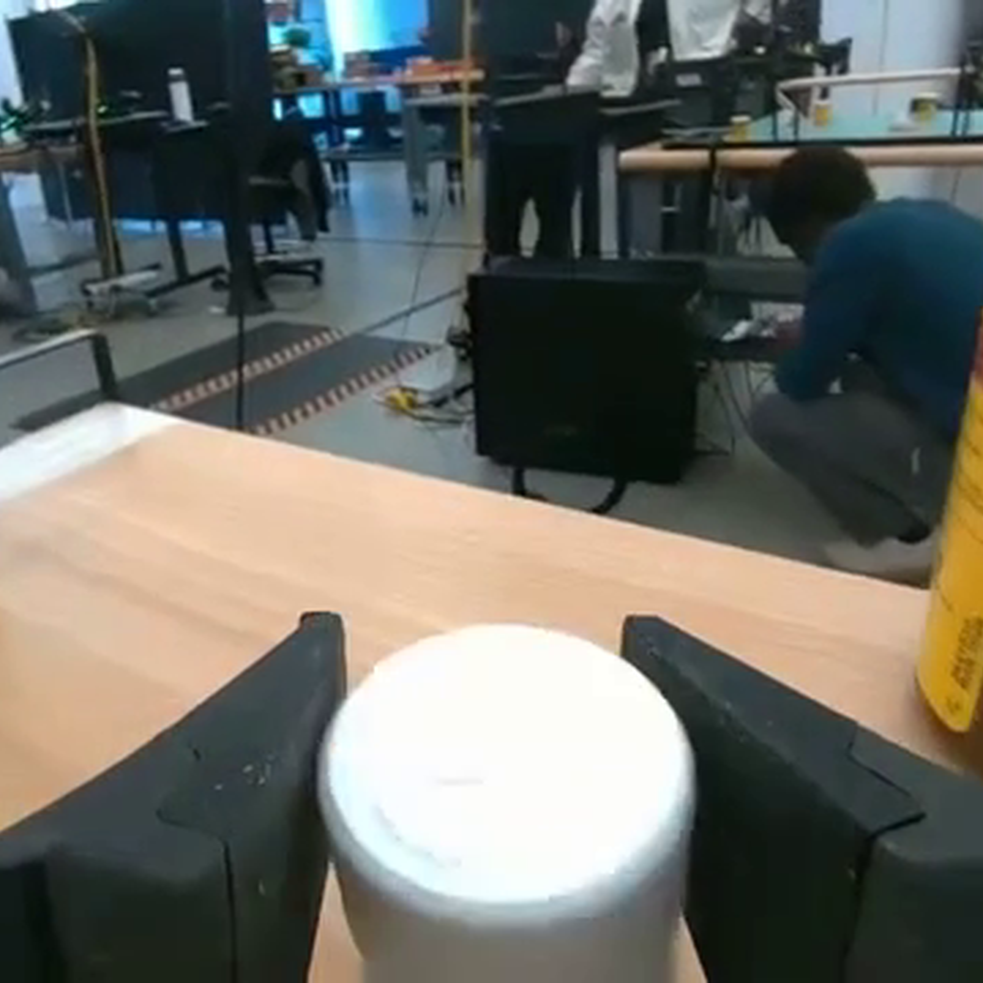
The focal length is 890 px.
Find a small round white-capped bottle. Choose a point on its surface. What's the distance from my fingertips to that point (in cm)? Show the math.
Where the fingertips would meet: at (498, 646), depth ~ 10.9 cm
Small round white-capped bottle: at (503, 774), depth ~ 7.7 cm
Forward = object depth - fingertip depth = 7.7 - 10.9 = -3.2 cm
Right of the fingertips ~ -0.3 cm
Down from the fingertips ~ 0.6 cm
Straight-line distance = sqrt(forward**2 + right**2 + down**2) = sqrt((-3.2)**2 + (-0.3)**2 + 0.6**2) = 3.3 cm
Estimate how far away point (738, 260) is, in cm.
229.8
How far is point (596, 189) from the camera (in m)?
2.874
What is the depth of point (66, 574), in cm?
25.4
